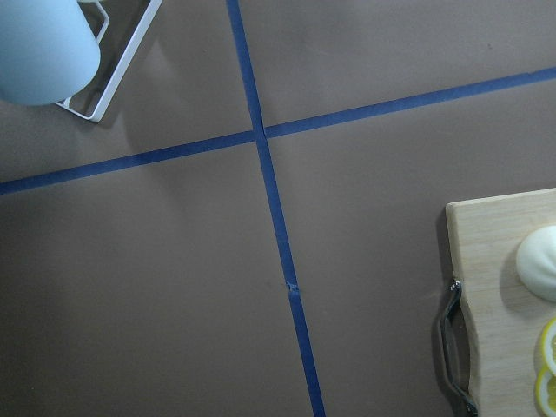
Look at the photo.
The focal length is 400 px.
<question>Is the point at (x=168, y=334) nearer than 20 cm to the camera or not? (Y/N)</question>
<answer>N</answer>
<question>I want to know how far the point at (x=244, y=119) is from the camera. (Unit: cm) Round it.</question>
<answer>34 cm</answer>
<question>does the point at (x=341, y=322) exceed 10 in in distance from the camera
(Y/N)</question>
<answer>Y</answer>
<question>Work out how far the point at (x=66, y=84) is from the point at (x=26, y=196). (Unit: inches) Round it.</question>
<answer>5 in</answer>
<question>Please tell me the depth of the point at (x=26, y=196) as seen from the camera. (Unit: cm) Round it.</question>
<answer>34 cm</answer>
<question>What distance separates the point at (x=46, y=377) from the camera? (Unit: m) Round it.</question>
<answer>0.34 m</answer>
